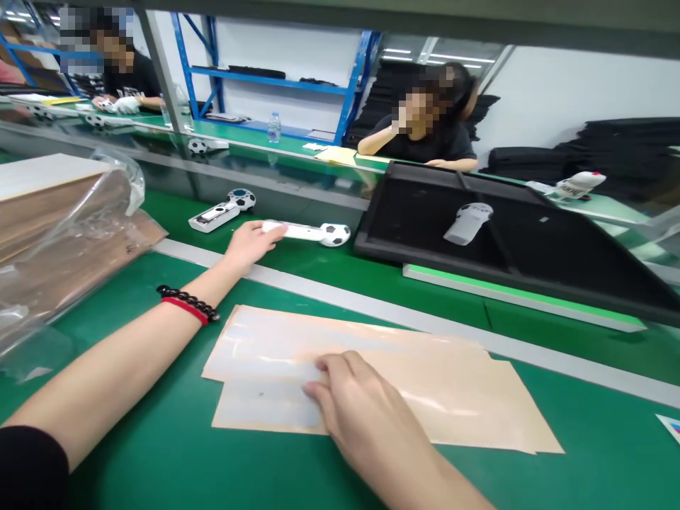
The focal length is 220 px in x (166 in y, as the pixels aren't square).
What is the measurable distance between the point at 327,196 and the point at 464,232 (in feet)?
1.283

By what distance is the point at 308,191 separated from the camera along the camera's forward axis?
67.4cm

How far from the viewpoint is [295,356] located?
0.840ft

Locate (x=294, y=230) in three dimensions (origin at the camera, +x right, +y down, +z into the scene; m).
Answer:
(-0.077, -0.053, 0.352)

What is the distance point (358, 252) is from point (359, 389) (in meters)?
0.280

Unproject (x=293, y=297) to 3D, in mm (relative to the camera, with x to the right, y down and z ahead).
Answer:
(-72, 86, 327)

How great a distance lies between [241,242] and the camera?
30.4cm

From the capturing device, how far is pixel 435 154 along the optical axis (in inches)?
46.31

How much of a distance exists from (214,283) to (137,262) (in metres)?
0.198

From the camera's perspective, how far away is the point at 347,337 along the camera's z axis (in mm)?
292

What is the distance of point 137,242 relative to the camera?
0.984ft

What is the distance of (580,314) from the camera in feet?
1.449

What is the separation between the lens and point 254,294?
0.310m

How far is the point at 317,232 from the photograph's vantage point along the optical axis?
39.4cm

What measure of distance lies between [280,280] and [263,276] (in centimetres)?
2.9

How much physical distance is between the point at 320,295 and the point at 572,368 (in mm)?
344

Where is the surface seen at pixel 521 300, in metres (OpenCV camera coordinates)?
(0.297, 0.102, 0.432)
